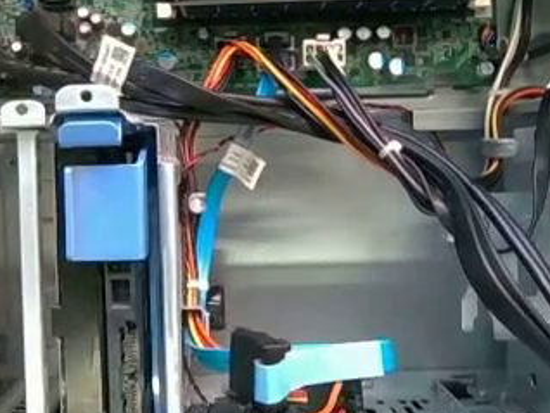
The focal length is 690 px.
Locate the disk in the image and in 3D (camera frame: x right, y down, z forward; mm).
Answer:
(109, 213), at (-45, 2, 185)

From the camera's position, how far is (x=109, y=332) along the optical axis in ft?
0.631

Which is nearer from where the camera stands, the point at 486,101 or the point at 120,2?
the point at 120,2

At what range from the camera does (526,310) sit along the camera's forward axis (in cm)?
23.2

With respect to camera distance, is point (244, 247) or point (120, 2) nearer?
point (120, 2)

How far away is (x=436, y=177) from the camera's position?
10.79 inches

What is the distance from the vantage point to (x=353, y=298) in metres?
0.354

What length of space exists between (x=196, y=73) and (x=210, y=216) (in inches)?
3.01

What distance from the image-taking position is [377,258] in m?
0.354

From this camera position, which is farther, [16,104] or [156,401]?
[156,401]

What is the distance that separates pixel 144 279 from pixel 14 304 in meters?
0.172

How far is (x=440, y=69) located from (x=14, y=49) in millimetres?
201

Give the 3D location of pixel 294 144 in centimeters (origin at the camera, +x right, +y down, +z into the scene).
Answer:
(0.9, -3.1, 34.5)

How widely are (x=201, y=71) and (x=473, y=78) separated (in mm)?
129

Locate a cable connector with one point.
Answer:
(256, 358)

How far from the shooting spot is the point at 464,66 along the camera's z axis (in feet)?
1.093

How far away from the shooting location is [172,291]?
0.199 meters

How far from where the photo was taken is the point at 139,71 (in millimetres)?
251

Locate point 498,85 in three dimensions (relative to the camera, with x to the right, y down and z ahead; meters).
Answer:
(0.101, -0.055, 0.321)
